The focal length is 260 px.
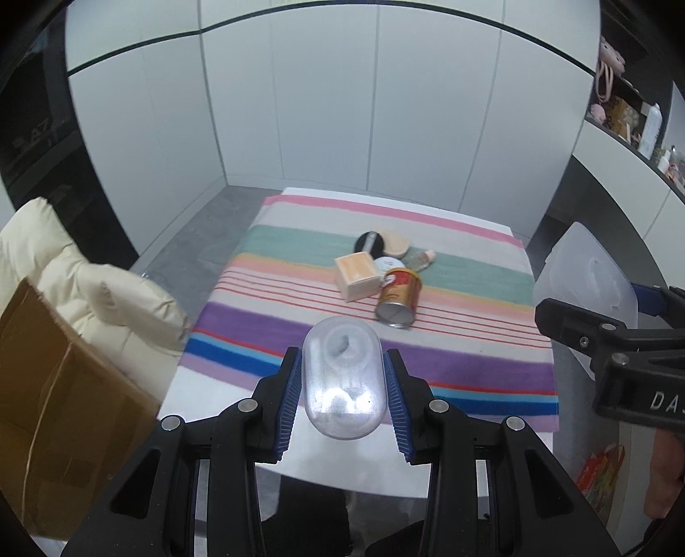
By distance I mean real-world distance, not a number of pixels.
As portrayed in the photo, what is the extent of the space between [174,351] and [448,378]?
41.5 cm

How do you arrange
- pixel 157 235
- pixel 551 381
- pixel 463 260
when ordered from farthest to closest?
pixel 157 235 → pixel 463 260 → pixel 551 381

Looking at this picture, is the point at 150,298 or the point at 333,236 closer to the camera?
the point at 150,298

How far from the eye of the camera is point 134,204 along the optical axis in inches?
33.83

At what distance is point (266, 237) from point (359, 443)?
0.374 meters

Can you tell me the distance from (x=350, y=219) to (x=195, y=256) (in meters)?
0.900

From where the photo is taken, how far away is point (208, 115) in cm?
107.5

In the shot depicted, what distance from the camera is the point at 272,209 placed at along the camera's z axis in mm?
525

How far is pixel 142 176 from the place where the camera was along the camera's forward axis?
848mm

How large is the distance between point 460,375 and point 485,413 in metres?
0.063

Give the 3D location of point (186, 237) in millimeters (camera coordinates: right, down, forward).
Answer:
(-793, -272, 1168)

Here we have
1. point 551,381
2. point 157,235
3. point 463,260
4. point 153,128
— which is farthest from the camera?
point 157,235

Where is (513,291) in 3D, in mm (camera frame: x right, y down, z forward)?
(309, 3, 398)

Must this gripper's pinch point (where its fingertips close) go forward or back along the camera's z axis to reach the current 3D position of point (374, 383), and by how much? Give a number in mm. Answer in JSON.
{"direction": "back", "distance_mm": 19}

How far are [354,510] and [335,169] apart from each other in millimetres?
1382

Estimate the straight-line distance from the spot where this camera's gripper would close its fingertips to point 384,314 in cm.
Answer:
22.0

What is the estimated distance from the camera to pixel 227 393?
0.291 metres

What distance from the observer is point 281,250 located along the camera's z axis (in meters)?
0.445

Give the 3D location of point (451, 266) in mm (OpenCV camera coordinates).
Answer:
(194, -41, 430)

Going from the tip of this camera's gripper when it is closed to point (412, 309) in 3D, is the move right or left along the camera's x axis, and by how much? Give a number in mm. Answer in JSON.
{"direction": "right", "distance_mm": 89}

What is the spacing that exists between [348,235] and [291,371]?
396 mm

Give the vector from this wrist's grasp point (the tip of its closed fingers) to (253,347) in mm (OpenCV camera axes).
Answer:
(-116, 42, 202)

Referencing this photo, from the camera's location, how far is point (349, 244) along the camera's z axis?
458mm

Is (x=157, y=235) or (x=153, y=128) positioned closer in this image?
(x=153, y=128)

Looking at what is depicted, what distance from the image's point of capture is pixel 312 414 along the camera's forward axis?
0.111 metres

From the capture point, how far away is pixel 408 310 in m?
0.317

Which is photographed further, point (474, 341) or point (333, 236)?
point (333, 236)
